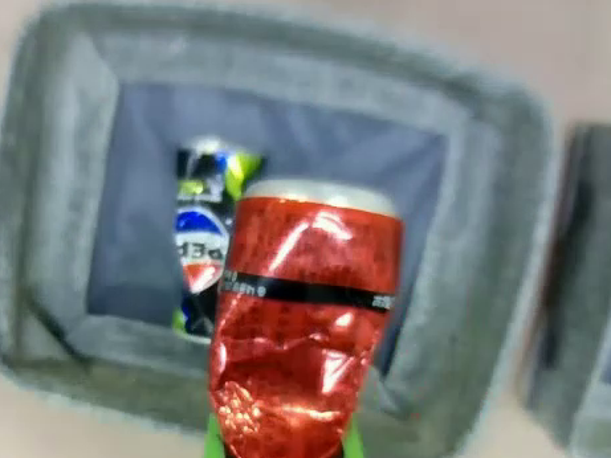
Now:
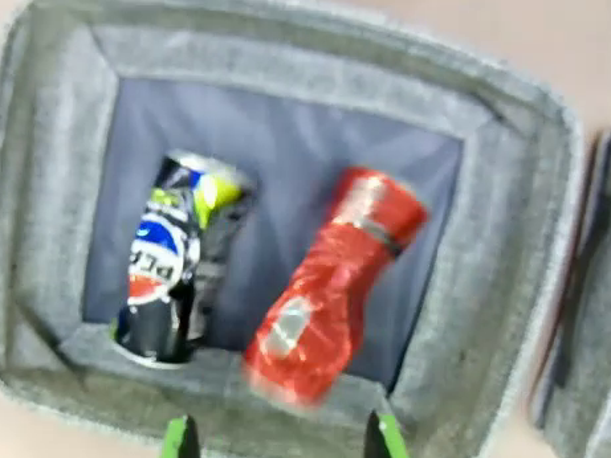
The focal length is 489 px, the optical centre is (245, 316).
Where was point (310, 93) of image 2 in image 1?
[301, 94]
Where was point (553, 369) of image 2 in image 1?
[540, 350]
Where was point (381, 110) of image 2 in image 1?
[369, 109]
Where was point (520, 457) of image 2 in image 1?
[509, 437]
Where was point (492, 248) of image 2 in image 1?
[476, 236]
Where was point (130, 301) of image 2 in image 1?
moved
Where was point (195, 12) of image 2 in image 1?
[195, 19]
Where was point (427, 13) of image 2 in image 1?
[411, 17]
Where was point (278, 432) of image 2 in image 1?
hidden
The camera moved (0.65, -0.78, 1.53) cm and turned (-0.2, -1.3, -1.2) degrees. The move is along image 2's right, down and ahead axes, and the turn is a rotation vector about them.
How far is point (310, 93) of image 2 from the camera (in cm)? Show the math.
Match in image 1: (301, 94)
Lens distortion: too large to triangulate
Estimated depth ≈ 25.4 cm
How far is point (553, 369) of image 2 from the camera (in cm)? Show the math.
Match in image 1: (540, 350)
Lens distortion: too large to triangulate
Estimated depth ≈ 28.7 cm
